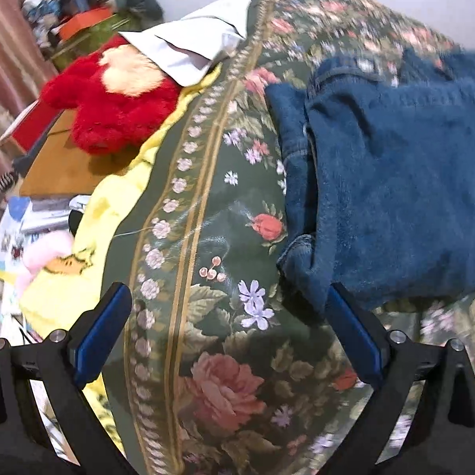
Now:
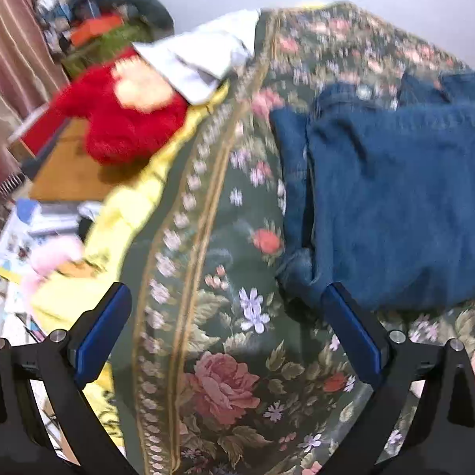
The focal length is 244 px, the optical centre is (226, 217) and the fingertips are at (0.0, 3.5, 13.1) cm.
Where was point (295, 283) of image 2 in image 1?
[296, 274]
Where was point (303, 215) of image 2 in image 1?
[306, 197]
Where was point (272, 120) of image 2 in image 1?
[267, 97]
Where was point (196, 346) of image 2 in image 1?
[192, 347]
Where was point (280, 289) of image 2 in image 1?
[283, 280]
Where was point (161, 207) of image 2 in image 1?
[148, 192]
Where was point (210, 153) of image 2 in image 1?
[202, 133]
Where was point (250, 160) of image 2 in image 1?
[245, 140]
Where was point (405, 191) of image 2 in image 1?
[415, 170]
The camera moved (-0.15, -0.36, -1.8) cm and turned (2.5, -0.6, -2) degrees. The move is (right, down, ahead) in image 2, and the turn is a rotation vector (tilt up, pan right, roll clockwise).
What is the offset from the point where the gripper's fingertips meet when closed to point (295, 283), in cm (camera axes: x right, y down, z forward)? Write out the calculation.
In image 1: (296, 274)
Lens distortion: small
With the camera's turn undone = (296, 274) rotated by (-2.5, 0.6, 2) degrees = (297, 288)
Shift in y = 288 − 283 = 5 px, too small to triangulate
Depth ≈ 13.8 cm
Right of the camera ≈ 4.1 cm
Down from the camera ≈ 3.9 cm
Offset = (right, down, depth) − fingertips = (4.1, 3.9, 13.8) − (0.0, 3.5, 13.1) = (4.1, 0.4, 0.7) cm
Between the fingers? maybe
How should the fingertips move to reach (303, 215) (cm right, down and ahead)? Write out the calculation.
In image 1: (306, 197)
Lens distortion: small
With the camera's turn undone = (306, 197) rotated by (-2.5, 0.6, 2) degrees = (309, 210)
Shift in x = 309 − 303 = 6 px, too small to triangulate
Depth ≈ 16.8 cm
Right of the camera ≈ 5.5 cm
Down from the camera ≈ -0.2 cm
Offset = (right, down, depth) − fingertips = (5.5, -0.2, 16.8) − (0.0, 3.5, 13.1) = (5.5, -3.7, 3.7) cm
Between the fingers? no
